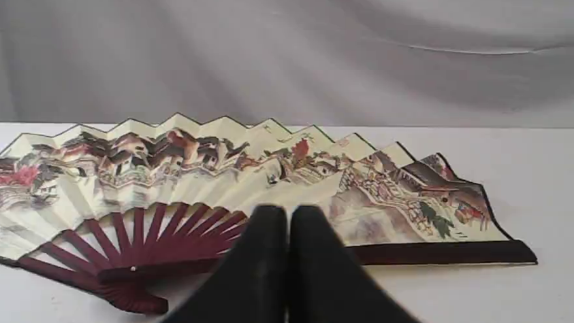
[request] is the spot at (461, 175) further away than 0.83 metres from cam
Write 1 for yes and 0 for no.
[reply] 0
[request] Estimate the real-world distance between the spot at (143, 50) and the spot at (394, 112).
[reply] Around 0.67 metres.
[request] Can you measure the spot at (246, 109) to the spot at (452, 108)?
[reply] Around 0.54 metres.
[request] Between the spot at (100, 237) and the spot at (398, 312), how far is it?
[reply] Around 0.45 metres.
[request] Please tell me whether the spot at (398, 312) or the spot at (143, 50) is farther from the camera.
[reply] The spot at (143, 50).
[request] Out of the spot at (246, 109) and the spot at (100, 237), which one is the farther away?
[reply] The spot at (246, 109).
[request] distance camera the spot at (452, 108)
[reply] Around 1.55 metres.
[request] How far off is the spot at (394, 112) from whoever took this picture?
[reply] Around 1.55 metres.
